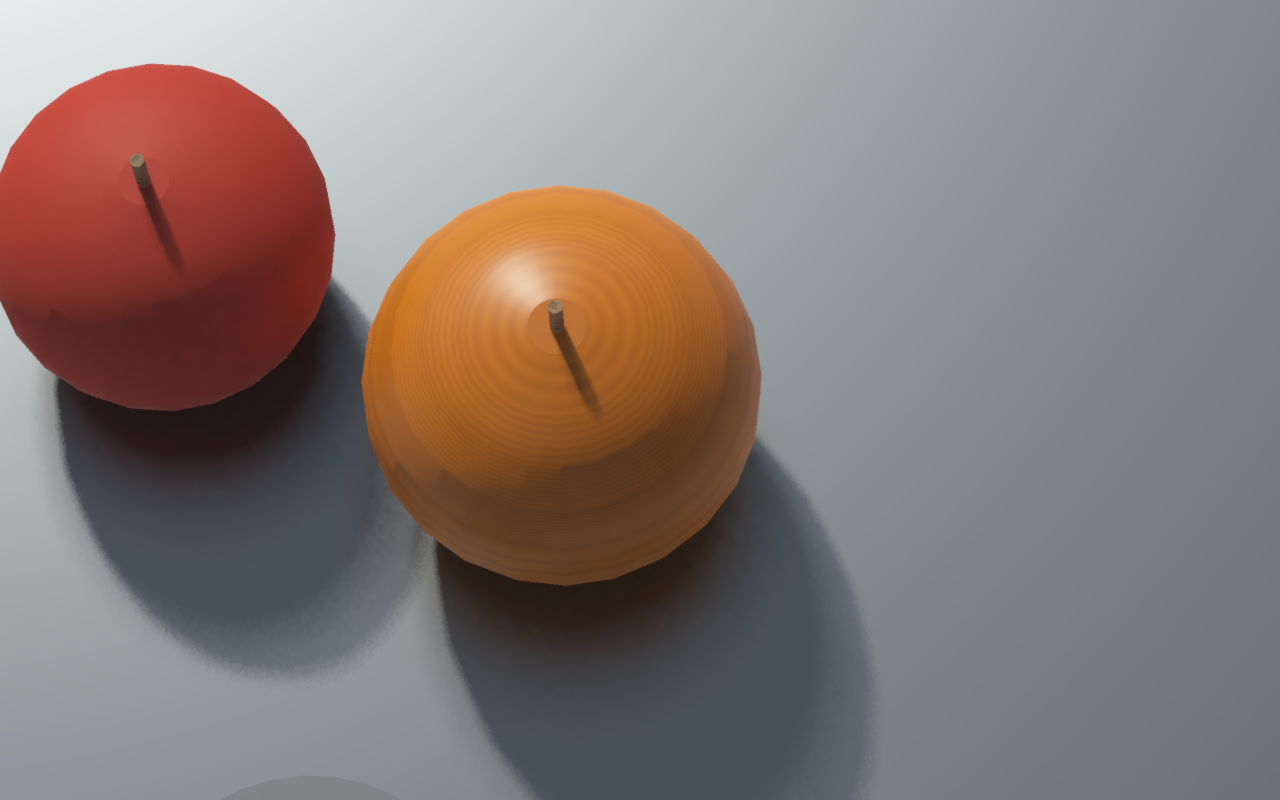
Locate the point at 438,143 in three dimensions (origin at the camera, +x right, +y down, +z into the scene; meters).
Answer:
(-0.038, -0.048, 0.892)

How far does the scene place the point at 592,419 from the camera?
31.87 inches

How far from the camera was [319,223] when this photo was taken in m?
0.846

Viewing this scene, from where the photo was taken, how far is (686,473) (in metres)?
0.819

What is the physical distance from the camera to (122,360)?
2.739 ft

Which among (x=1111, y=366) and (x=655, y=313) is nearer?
(x=655, y=313)

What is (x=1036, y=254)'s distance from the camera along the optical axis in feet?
2.899

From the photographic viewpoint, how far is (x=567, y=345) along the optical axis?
31.90 inches

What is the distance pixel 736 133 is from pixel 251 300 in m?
0.109

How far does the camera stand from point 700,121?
0.893 metres

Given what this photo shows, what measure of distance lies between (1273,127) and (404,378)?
0.593 ft

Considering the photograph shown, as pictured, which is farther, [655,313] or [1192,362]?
[1192,362]

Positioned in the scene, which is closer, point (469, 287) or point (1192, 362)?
point (469, 287)

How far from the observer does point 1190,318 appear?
2.885 feet

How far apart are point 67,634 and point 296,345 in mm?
68

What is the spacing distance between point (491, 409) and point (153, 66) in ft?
0.313

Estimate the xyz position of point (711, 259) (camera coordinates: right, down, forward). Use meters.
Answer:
(0.013, -0.025, 0.835)

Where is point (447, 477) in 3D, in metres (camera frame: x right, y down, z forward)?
(-0.033, 0.013, 0.818)

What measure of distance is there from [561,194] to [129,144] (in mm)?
76

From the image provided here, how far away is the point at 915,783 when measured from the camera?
853mm
